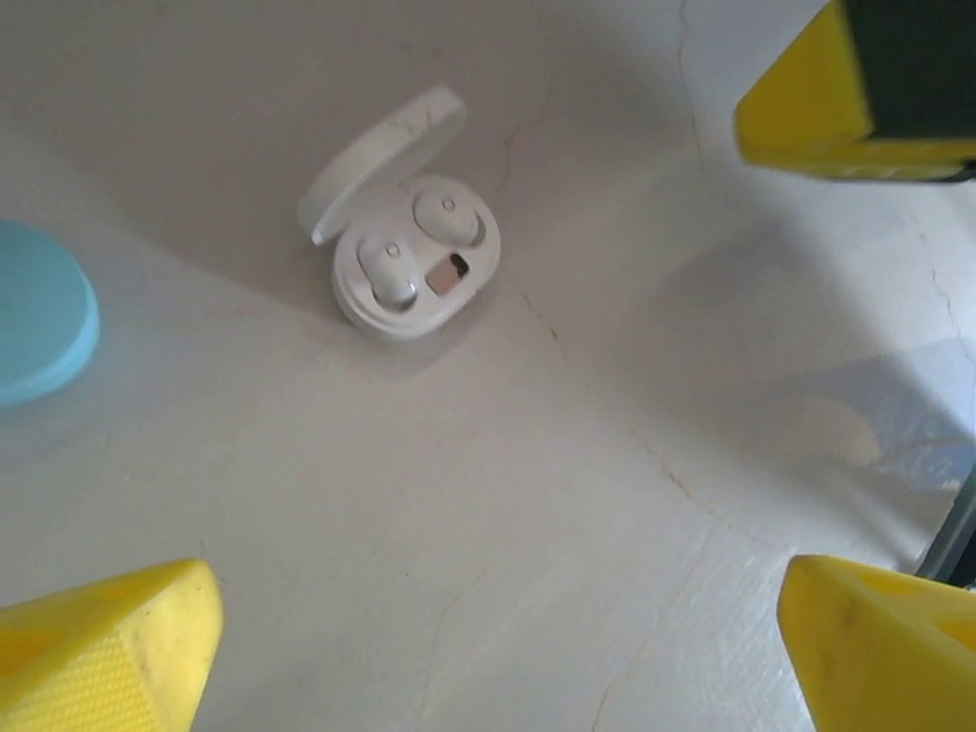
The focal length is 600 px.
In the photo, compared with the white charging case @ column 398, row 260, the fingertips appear lower.
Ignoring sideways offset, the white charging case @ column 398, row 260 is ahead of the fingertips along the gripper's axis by 10.2cm.
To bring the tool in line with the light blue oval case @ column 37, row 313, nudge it left.
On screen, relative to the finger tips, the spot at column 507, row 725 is lower.
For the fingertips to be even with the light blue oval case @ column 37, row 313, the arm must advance 5.3cm.
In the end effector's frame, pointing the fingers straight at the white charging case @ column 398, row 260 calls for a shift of 2.9cm left and 2.4cm up.
